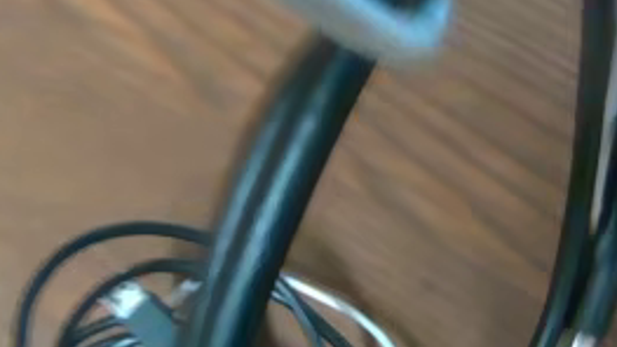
(1) At what distance from the camera does the spot at (156,200) appear (mm)? Just the number.
Solution: 301
(2) How distant is the spot at (15,99) from the spot at (50,80) (mm)? Just the number.
Solution: 18
(3) Which is nearest the camera out of the spot at (50,80) and the spot at (52,310)?
Solution: spot at (52,310)
(4) I'd like the distance from the camera to the spot at (397,151). Answer in mm. Just the number.
Solution: 311
(5) Depth of the spot at (475,50) from the viewer (mm)? Just the number.
Solution: 331
(6) How far would I have to move to get from the spot at (383,165) to the spot at (156,200) in a straight line (mm)? Just the number.
Solution: 90
(7) How far from the spot at (475,50) is the spot at (397,151) (mm)? Just the number.
Solution: 55
